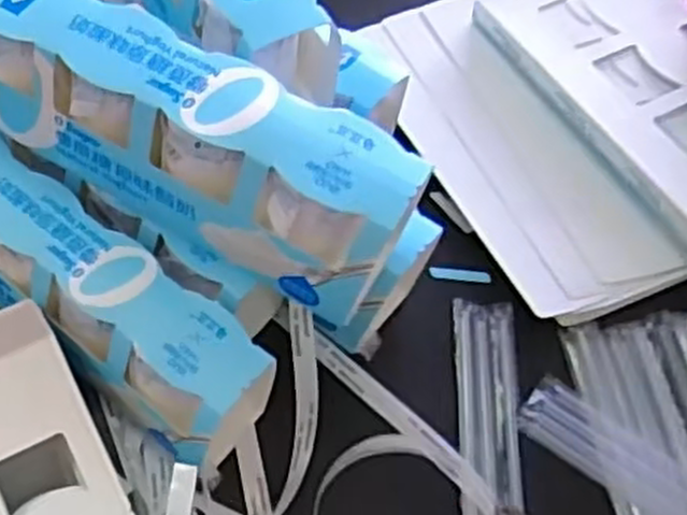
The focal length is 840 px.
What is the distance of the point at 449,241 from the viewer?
2.083 ft

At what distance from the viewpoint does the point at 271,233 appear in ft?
1.429

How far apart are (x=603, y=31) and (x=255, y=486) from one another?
44.7 cm

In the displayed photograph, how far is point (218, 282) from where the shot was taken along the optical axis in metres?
0.486

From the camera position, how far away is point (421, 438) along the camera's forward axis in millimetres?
553

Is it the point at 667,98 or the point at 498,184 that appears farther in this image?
the point at 667,98

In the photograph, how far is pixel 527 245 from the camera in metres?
0.617

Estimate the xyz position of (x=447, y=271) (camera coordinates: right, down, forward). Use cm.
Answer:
(6.5, 1.0, 61.6)

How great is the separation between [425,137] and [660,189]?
155mm

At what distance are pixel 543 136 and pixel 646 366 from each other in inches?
6.70

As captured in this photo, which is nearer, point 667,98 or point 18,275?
point 18,275

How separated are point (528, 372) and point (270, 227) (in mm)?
231

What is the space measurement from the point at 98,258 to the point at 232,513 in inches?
6.81

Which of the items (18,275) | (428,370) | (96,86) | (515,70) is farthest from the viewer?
(515,70)

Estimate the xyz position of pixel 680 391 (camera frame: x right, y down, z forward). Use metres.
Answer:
(0.198, 0.084, 0.597)

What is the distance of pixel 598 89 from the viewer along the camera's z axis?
2.291 feet

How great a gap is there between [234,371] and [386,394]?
5.59 inches

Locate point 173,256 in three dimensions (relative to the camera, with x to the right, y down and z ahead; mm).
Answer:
(-101, -1, 492)

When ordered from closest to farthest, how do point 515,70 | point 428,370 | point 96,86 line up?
point 96,86, point 428,370, point 515,70

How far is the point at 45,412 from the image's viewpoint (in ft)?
1.483

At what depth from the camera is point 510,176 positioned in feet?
2.091

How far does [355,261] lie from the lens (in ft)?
1.348

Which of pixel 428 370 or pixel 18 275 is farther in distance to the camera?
pixel 428 370
